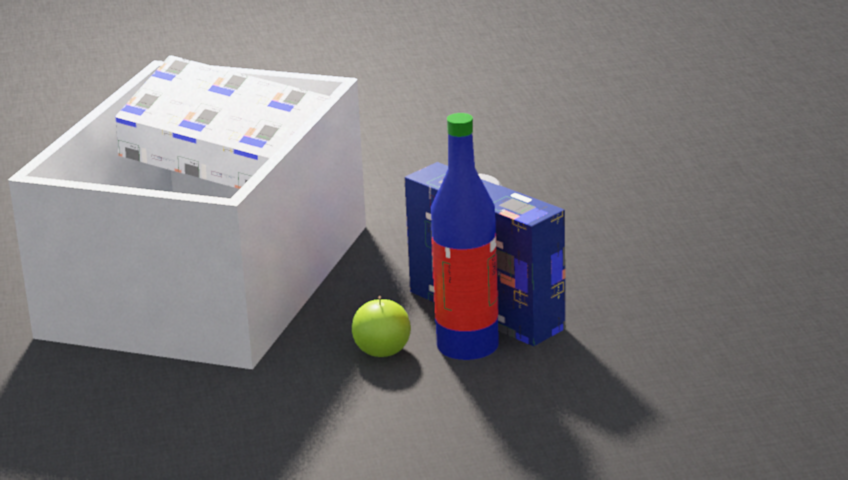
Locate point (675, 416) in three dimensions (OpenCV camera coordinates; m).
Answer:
(0.286, 0.201, 2.131)

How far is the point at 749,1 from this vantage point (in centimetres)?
334.9

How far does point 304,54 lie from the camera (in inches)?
126.14

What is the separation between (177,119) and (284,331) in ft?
1.01

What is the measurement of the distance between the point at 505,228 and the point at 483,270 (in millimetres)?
64

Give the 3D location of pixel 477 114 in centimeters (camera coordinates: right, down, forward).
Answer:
(8.4, -19.7, 293.9)

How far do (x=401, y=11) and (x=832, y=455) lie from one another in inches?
61.31

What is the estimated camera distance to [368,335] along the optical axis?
7.358 ft

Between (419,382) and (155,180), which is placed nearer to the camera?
(419,382)

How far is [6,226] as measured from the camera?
264.7 centimetres

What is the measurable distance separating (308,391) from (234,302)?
0.14m

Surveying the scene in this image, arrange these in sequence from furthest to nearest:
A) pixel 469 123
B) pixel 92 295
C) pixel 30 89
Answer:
pixel 30 89, pixel 92 295, pixel 469 123

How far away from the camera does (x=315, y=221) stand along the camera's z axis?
2.41m

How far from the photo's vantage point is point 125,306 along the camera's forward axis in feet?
7.49

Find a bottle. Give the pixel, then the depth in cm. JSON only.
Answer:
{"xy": [464, 252], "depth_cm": 219.8}

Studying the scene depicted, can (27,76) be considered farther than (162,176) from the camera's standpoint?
Yes

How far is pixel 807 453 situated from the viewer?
205.3 centimetres

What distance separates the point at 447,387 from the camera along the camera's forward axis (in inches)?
86.93
